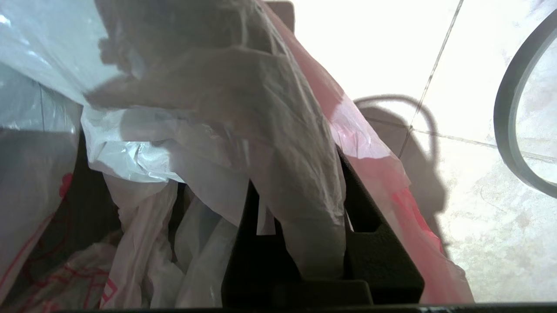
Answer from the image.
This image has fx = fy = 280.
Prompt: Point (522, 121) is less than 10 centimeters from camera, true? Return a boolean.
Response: False

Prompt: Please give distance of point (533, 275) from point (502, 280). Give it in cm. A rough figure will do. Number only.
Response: 4

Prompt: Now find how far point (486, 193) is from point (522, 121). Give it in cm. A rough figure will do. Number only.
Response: 11

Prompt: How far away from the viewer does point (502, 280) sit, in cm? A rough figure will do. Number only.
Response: 39

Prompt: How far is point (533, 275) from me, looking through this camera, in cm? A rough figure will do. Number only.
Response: 39

